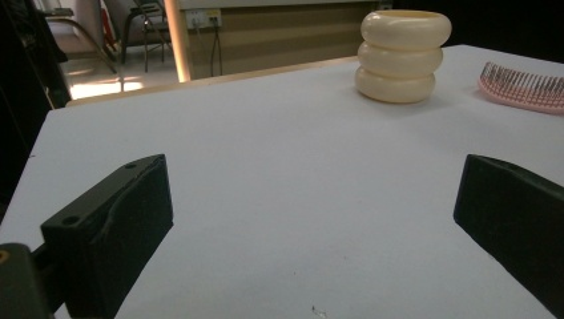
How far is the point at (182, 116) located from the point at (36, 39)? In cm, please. 126.5 cm
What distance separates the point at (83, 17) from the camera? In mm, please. 2718 mm
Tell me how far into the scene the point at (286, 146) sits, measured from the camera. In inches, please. 11.3 in
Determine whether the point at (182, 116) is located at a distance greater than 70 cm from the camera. no
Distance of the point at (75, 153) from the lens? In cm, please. 28.0 cm
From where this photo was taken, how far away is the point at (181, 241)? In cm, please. 18.6 cm
